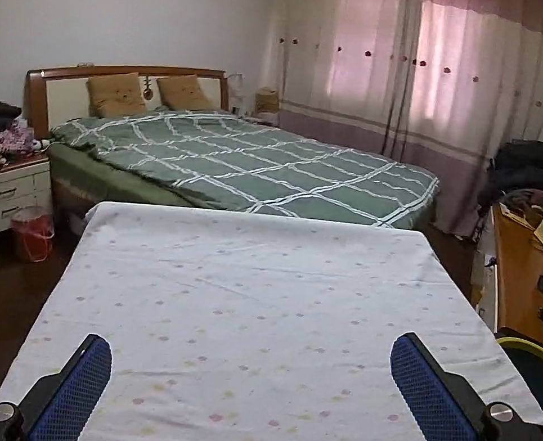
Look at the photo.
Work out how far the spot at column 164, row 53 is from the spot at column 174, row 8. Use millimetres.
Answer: About 428 mm.
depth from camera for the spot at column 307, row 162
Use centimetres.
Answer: About 196.3 cm.
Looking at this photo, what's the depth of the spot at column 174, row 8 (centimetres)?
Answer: About 247.4 cm.
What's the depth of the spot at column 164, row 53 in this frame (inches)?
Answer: About 101.6 in.
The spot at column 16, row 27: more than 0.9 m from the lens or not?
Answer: Yes.
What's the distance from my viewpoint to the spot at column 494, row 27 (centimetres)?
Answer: About 224.1 cm.
